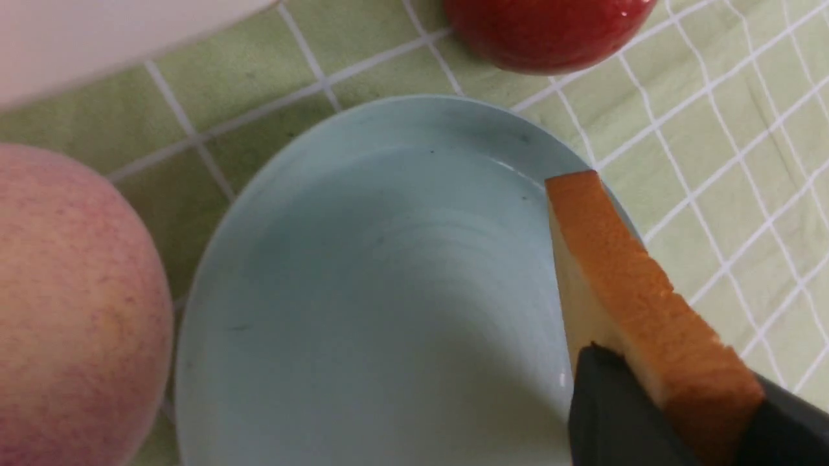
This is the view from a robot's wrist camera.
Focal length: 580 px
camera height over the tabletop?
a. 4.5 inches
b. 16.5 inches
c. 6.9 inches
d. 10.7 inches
c. 6.9 inches
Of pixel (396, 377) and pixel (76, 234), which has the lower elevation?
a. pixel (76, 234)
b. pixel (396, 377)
b. pixel (396, 377)
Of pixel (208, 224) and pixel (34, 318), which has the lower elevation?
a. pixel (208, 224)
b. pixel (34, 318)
a. pixel (208, 224)
